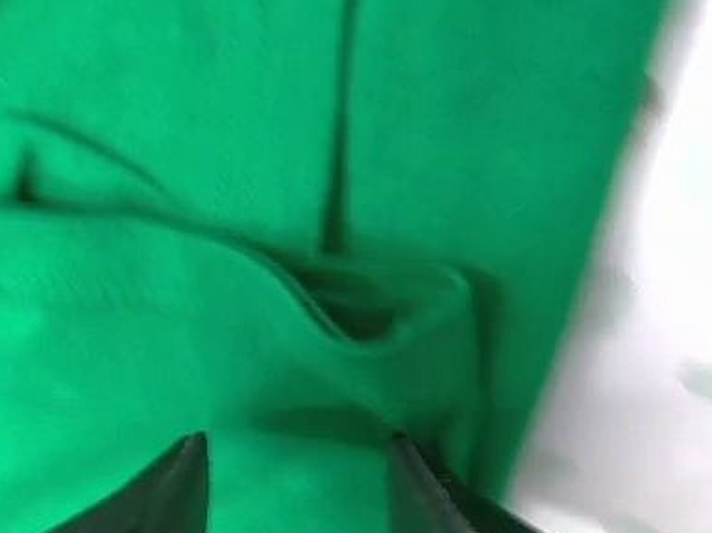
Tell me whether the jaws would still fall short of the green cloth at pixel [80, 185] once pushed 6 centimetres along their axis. Nope.
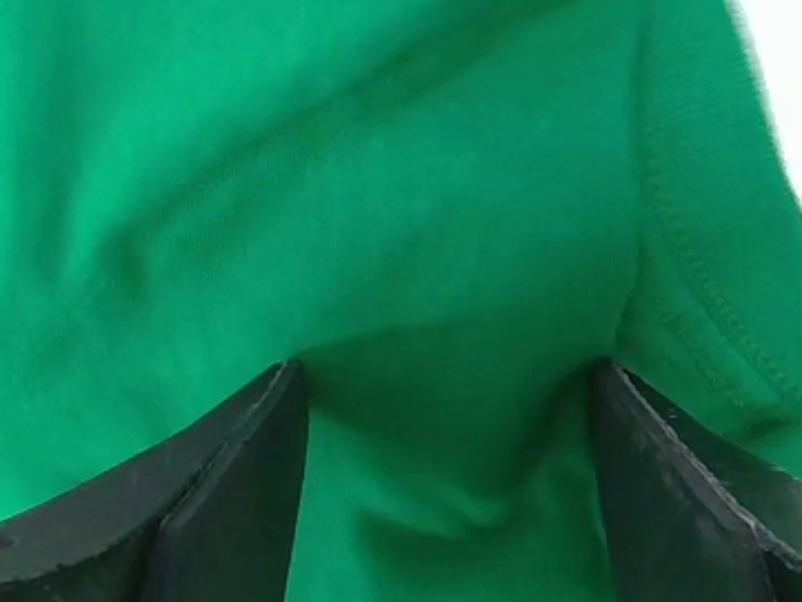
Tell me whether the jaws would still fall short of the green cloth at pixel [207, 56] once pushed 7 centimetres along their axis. Nope.
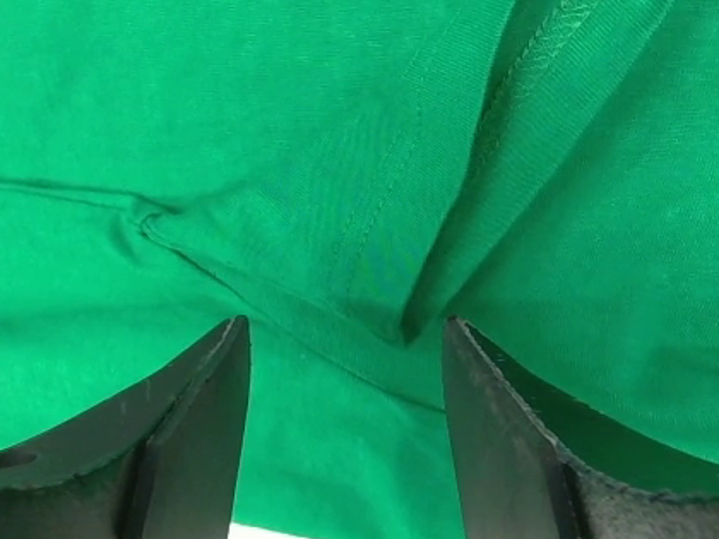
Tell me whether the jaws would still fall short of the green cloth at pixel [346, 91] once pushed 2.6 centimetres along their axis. Yep.
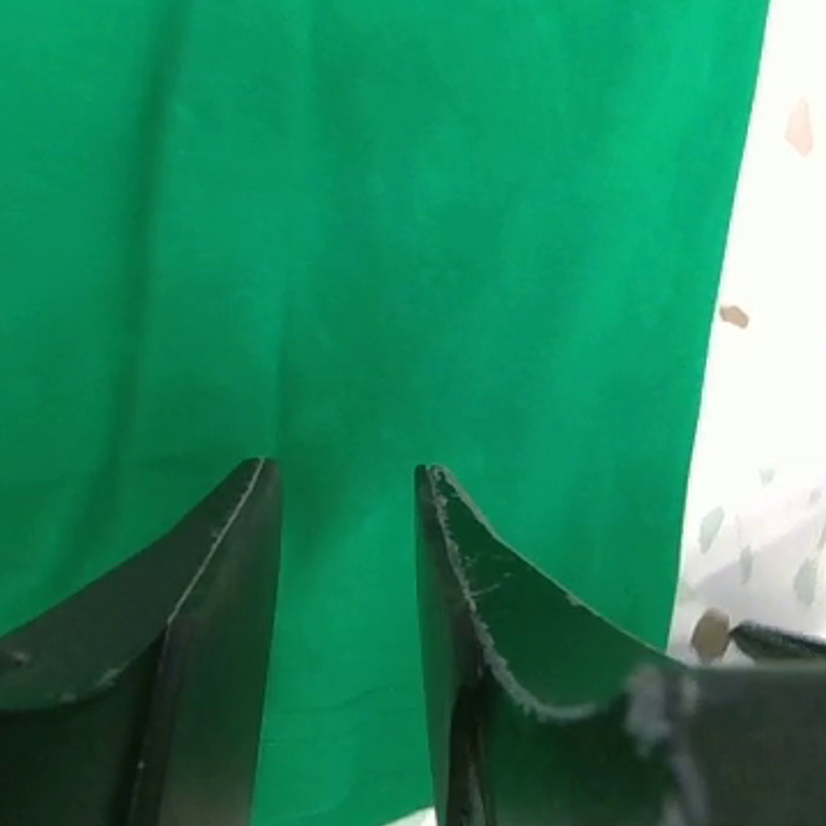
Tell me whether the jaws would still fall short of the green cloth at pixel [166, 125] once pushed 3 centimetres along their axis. Yep.
